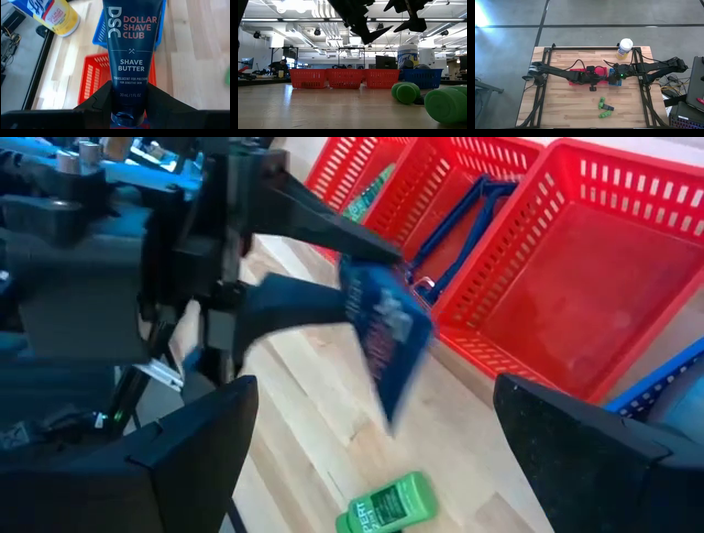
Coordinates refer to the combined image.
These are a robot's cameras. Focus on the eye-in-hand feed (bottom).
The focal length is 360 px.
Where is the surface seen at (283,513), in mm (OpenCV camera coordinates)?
(-76, 206, 407)

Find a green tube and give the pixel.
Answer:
(369,192)

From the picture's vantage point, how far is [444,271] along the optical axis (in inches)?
12.89

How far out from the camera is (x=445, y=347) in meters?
0.318

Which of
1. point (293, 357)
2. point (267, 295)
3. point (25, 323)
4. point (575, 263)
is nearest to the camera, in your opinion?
point (25, 323)

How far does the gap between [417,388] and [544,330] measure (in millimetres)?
116

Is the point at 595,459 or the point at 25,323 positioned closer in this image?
the point at 595,459

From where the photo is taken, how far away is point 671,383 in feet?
0.544

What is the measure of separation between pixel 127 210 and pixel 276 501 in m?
0.379

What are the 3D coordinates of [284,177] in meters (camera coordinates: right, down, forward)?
(-0.031, -0.075, 0.172)

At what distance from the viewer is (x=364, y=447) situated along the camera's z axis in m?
0.353

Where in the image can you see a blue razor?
(477, 235)

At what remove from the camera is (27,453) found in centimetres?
65.8

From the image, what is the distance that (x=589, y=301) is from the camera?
0.252 metres

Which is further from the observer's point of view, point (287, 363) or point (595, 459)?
point (287, 363)

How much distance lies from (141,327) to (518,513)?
0.273 meters

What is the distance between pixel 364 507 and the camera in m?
0.311

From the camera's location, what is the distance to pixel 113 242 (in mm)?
103

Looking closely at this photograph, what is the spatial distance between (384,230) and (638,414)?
241 millimetres
